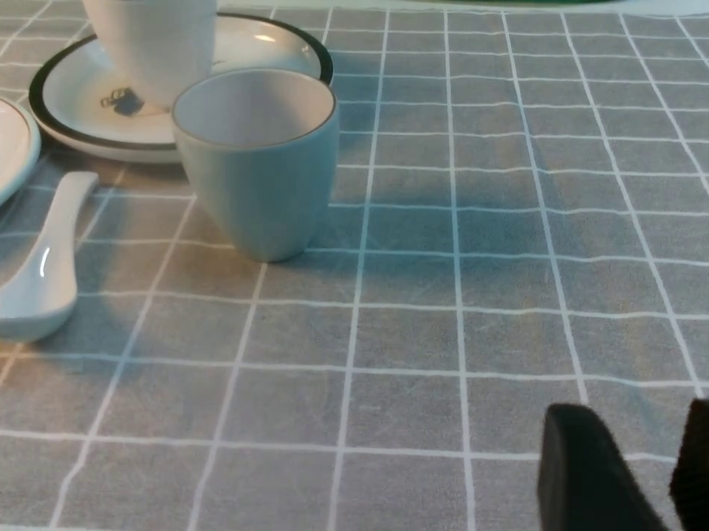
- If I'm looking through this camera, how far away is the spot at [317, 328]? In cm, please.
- 30.7 cm from the camera.
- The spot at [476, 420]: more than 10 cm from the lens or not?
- yes
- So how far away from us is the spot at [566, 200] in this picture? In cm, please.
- About 37.4 cm from the camera.
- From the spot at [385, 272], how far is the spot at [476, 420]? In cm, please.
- Somewhere around 9.6 cm.
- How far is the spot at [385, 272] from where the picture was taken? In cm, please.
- Depth: 33.3 cm.
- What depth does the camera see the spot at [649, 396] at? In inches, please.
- 10.7 in.
